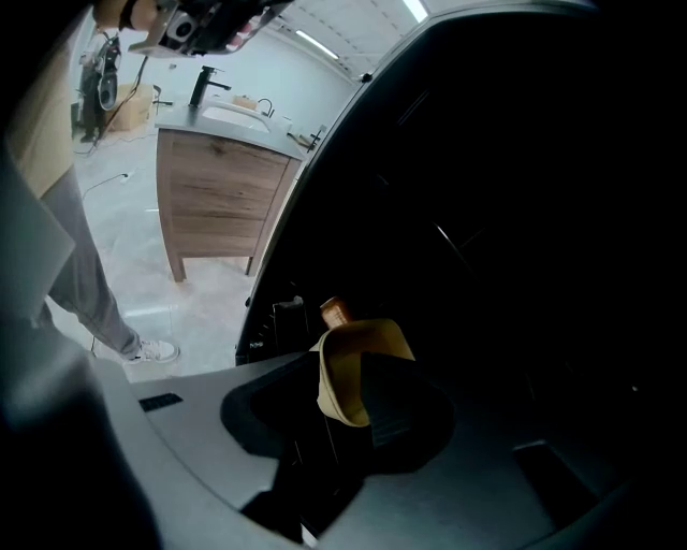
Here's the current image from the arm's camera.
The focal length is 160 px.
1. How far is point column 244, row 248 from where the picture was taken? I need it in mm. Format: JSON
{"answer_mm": 759}
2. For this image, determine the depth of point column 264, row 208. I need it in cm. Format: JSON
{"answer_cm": 62.5}
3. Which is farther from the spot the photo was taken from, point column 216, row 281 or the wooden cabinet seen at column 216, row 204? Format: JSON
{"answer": "point column 216, row 281"}
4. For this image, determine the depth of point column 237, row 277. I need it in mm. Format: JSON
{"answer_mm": 920}
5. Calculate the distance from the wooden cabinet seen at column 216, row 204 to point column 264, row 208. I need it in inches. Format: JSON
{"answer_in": 7.7}
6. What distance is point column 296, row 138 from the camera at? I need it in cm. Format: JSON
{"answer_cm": 429.5}
